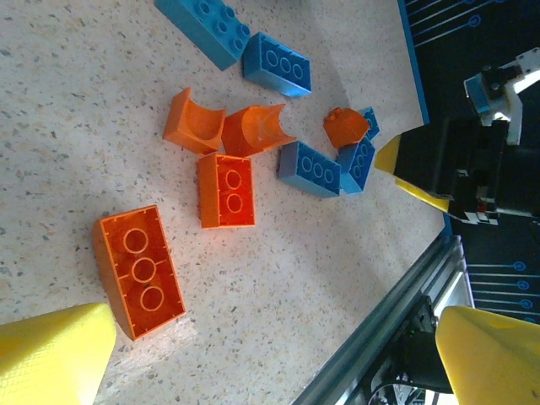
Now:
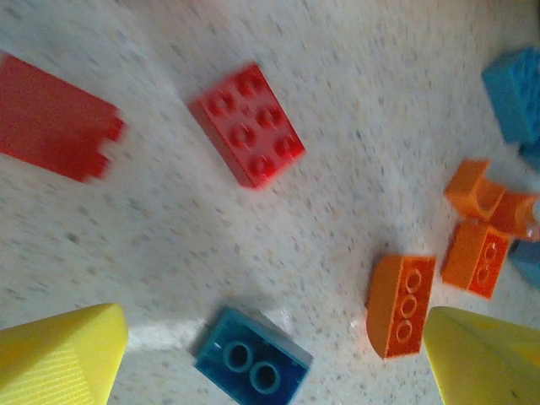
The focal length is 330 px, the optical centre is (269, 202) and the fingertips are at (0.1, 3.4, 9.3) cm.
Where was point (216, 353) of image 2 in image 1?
out of view
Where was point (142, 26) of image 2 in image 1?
out of view
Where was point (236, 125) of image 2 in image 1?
out of view
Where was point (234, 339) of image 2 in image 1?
out of view
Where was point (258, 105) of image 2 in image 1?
out of view
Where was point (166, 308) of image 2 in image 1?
out of view
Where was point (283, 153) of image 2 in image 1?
out of view
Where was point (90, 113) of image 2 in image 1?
out of view
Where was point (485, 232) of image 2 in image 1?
[215, 162]
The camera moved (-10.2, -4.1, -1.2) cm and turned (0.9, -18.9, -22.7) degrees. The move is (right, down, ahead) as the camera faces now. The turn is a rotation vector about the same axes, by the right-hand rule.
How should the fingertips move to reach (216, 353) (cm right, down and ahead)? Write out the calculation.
In image 1: out of view, so can't triangulate
Estimated depth ≈ 16.1 cm
Right of the camera = (x − centre x) × depth / focal length = (216 − 269) × 16.1 / 330 = -2.6 cm
Down from the camera = (y − centre y) × depth / focal length = (353 − 202) × 16.1 / 330 = 7.4 cm
Offset = (right, down, depth) − fingertips = (-2.6, 7.4, 16.1) − (0.1, 3.4, 9.3) = (-2.7, 4.0, 6.8) cm
If I closed now, would that point be between the fingertips? no
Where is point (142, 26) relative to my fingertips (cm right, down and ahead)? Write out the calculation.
In image 1: out of view, so can't triangulate
Estimated depth ≈ 13.7 cm
Right of the camera ≈ -5.4 cm
Down from the camera ≈ -7.4 cm
Offset = (right, down, depth) − fingertips = (-5.4, -7.4, 13.7) − (0.1, 3.4, 9.3) = (-5.5, -10.8, 4.4) cm
If I closed now, would that point be between the fingertips? no
